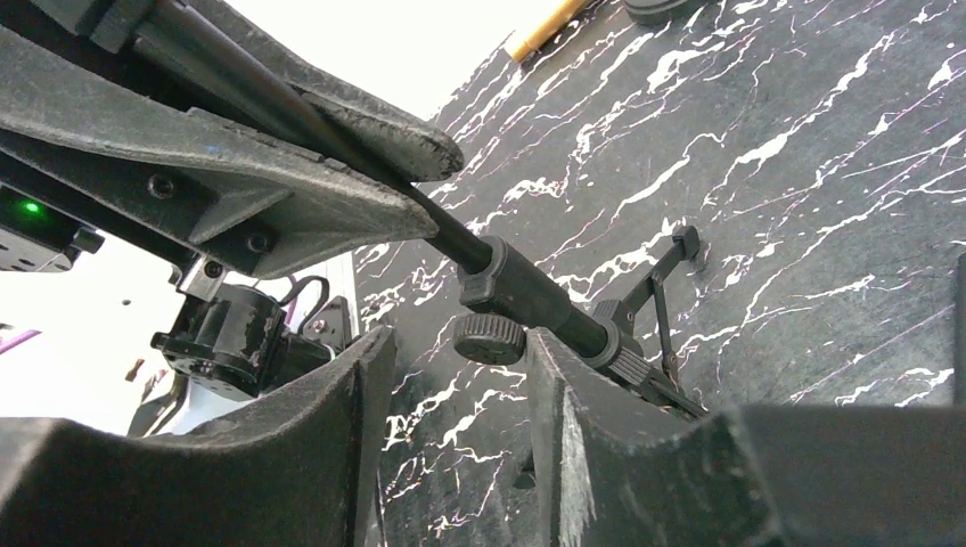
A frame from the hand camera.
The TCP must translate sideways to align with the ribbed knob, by 1 cm right.
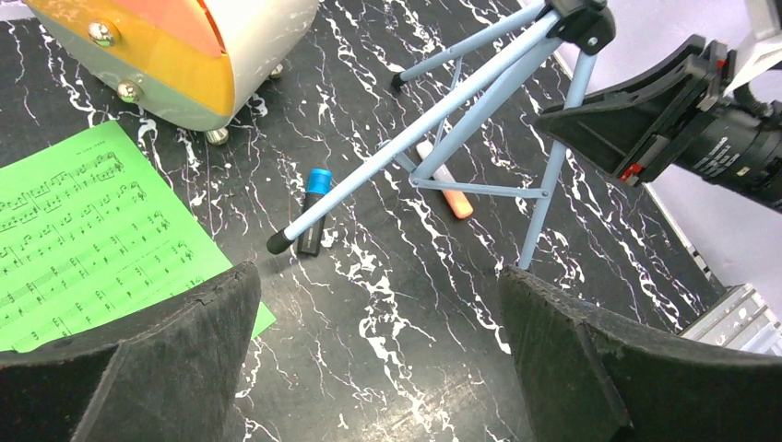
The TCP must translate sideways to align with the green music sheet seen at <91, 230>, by 30 cm left.
